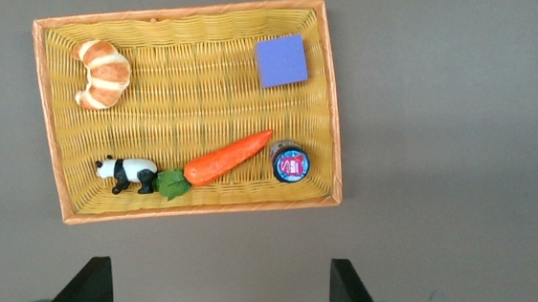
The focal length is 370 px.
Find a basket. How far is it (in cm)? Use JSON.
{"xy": [195, 97], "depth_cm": 55.7}
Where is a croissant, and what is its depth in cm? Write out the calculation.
Pixel: (108, 67)
Opposite edges: (100, 40), (103, 108)
Apparent size = √((103 − 100)² + (108 − 40)²) = 68 px
Real size ≈ 9.4 cm
Distance from the camera = focal length × real size ÷ apparent size = 370 × 9.4 ÷ 68 = 51.1 cm
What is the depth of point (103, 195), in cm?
55.0
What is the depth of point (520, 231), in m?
0.586
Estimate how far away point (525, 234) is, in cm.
58.6
